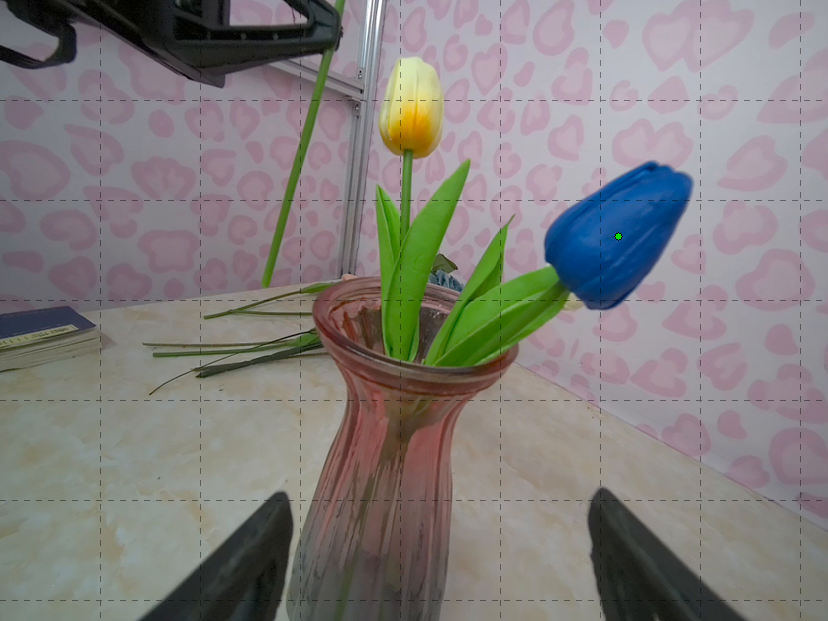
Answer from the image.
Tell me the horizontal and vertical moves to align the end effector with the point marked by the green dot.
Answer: 54 mm right, 61 mm up.
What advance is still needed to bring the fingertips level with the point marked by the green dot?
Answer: 37 mm.
